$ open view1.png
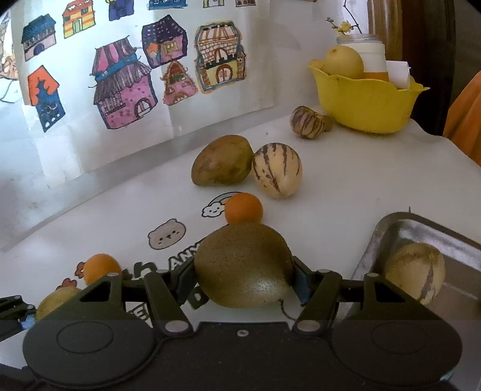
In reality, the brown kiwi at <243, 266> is 0.05 m wide.
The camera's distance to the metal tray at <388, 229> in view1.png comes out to 0.17 m.
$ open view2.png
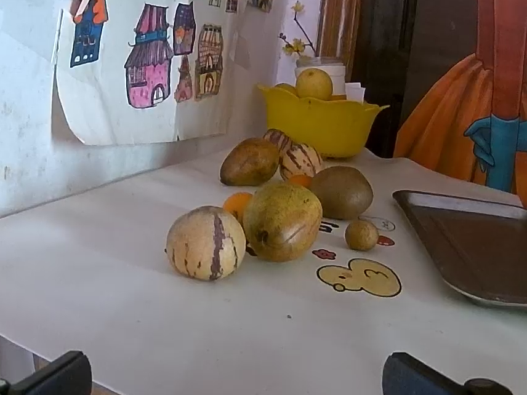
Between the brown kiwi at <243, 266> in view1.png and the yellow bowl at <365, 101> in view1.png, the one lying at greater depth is the yellow bowl.
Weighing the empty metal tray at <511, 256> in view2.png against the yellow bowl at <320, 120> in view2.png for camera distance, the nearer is the empty metal tray.
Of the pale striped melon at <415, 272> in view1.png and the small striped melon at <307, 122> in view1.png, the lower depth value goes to the pale striped melon.
